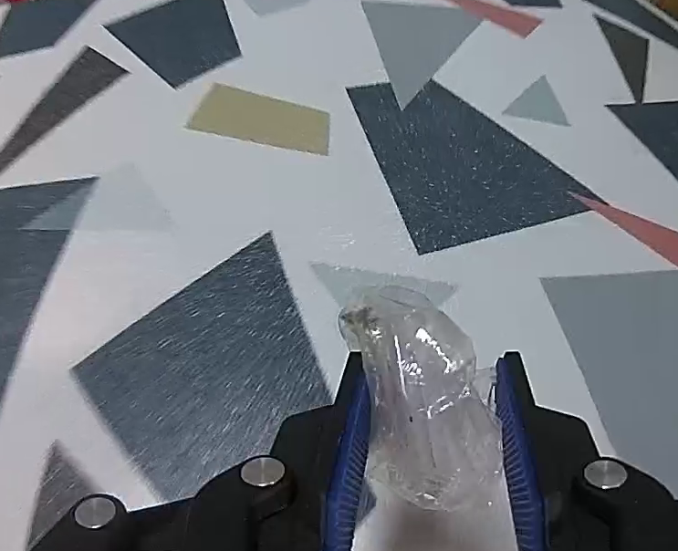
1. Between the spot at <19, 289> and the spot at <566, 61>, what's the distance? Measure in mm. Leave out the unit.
401
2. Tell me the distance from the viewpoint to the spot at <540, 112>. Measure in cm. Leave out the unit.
34.2
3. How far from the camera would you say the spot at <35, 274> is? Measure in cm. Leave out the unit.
24.2
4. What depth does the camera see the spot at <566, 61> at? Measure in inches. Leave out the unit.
15.3
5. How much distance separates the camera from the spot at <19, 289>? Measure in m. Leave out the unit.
0.237
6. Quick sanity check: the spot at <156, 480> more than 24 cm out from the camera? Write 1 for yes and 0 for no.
0
